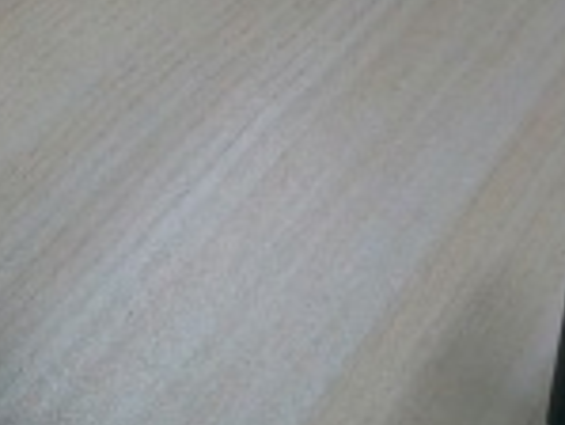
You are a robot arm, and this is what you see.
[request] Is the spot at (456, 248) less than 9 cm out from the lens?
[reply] no
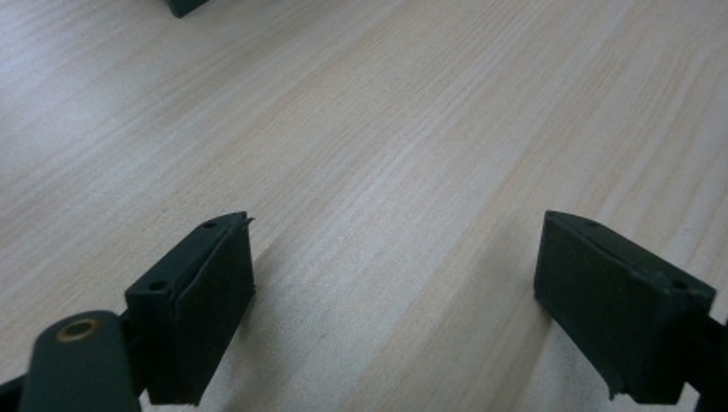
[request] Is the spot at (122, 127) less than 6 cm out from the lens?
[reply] no
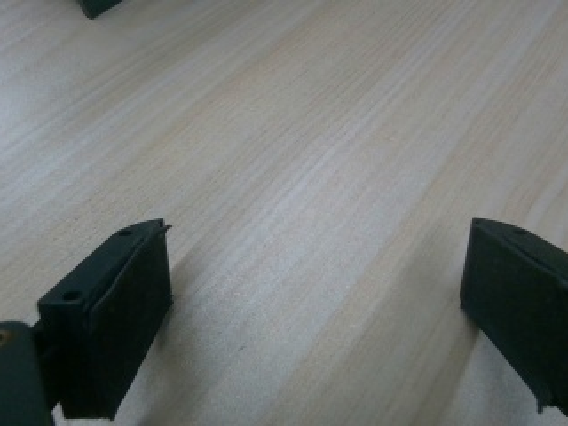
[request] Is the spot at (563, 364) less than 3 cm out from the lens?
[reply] no
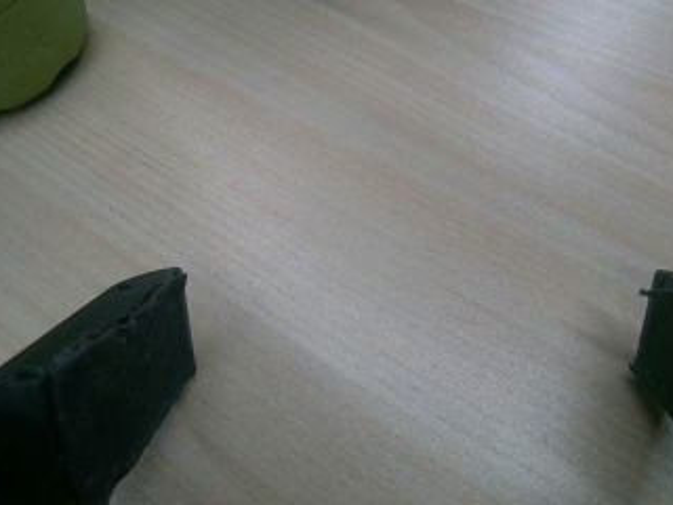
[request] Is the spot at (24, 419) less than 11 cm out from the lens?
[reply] yes
